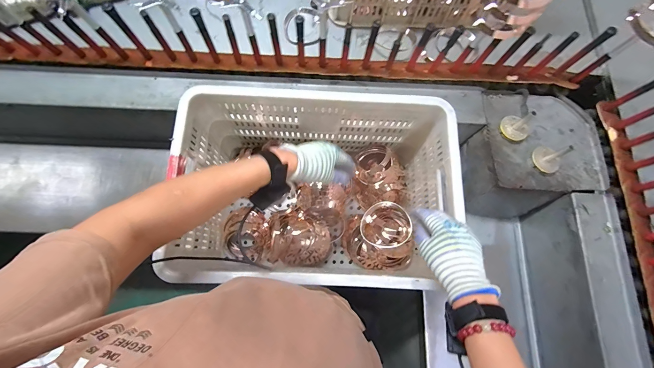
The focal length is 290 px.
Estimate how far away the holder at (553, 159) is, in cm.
63.7
